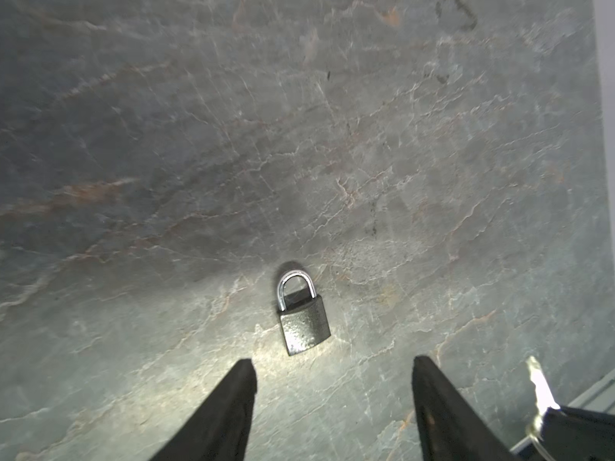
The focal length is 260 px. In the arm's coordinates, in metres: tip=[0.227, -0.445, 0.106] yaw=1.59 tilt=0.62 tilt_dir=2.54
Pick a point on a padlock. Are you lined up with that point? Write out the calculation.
Padlock: at (305, 325)
Where the gripper would land, going straight down: (278, 312)
Error right in the image ~ 0.018 m
Error up in the image ~ -0.008 m
Image right, in the arm's axes = (cos(yaw), sin(yaw)) = (cos(1.59), sin(1.59)) = (-0.019, 1.000)
Image up, in the arm's axes = (-sin(yaw), cos(yaw)) = (-1.000, -0.019)
Move = error right * image right + error up * image up = 0.018 * (-0.019, 1.000) + (-0.008) * (-1.000, -0.019) = (0.008, 0.018) m
New position = tip + move = (0.227, -0.445) + (0.008, 0.018) = (0.235, -0.427) m
Length of the move = sqrt(0.008**2 + 0.018**2) = 0.01970 m
Lined up (within 0.02 m)? 0.01970 < 0.02, so yes
